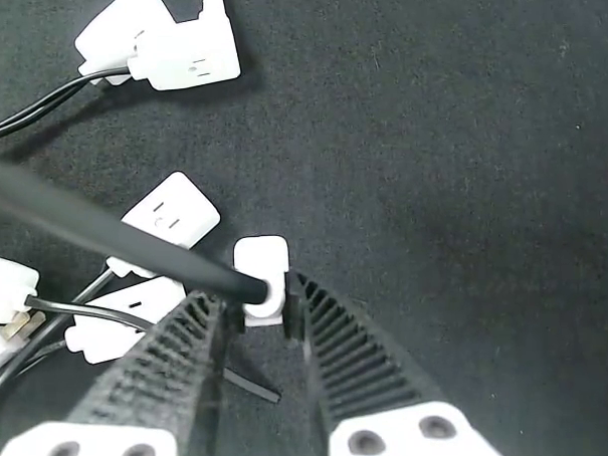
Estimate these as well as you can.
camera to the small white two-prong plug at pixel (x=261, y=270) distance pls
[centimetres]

12.6

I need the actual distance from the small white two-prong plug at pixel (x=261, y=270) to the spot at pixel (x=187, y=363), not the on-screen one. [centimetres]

3.6

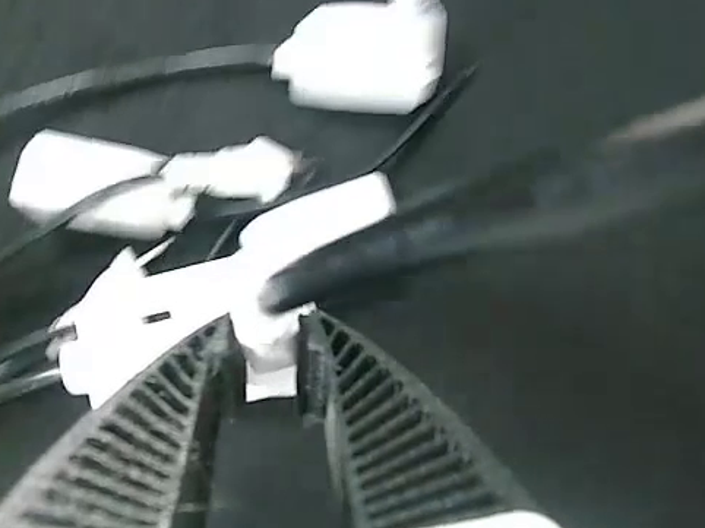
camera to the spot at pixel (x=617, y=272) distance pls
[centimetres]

25.2

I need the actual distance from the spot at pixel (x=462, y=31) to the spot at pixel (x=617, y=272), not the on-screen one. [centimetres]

11.2

